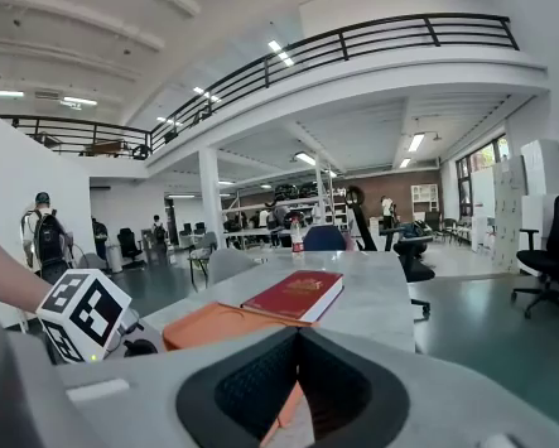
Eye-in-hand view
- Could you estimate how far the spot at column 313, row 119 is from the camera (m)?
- 3.20 metres
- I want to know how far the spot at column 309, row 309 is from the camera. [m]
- 0.38 metres
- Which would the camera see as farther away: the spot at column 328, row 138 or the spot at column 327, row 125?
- the spot at column 328, row 138
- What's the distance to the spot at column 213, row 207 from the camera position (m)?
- 3.39 metres
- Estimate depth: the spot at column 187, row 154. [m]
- 3.68 metres
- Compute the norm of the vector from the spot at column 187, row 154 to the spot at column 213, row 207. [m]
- 1.36 metres
